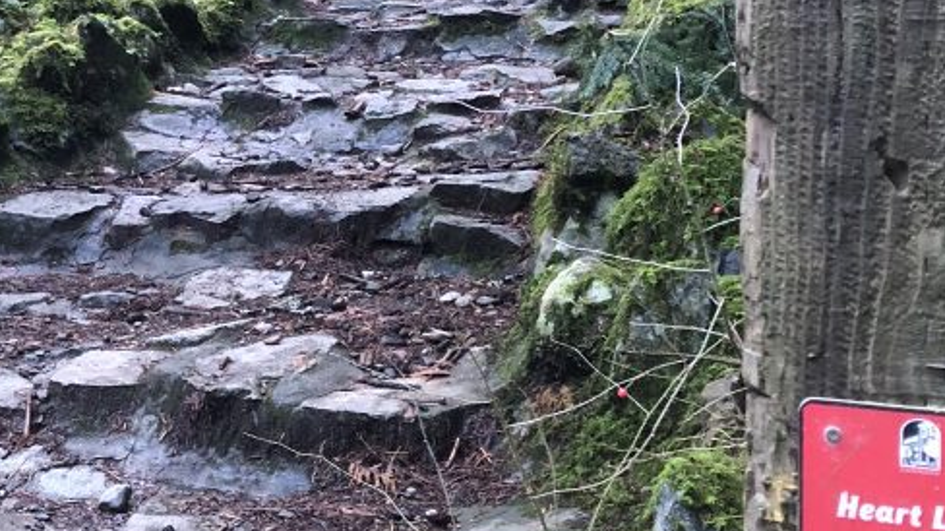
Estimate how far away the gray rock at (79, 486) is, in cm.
432.4
